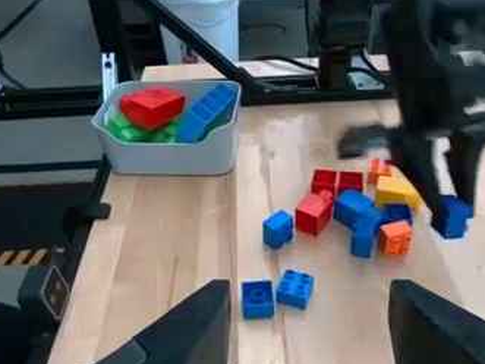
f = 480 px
### One statement says the small orange block near column 377, row 169 is right of the image centre; another says it is left. Which should be accepted, the second or the first?
The first.

### To stop the small orange block near column 377, row 169 from being pushed sideways into the red block near column 153, row 104, which side of the small orange block near column 377, row 169 should a stopper go on, right or left, as the camera sees it?
Left.

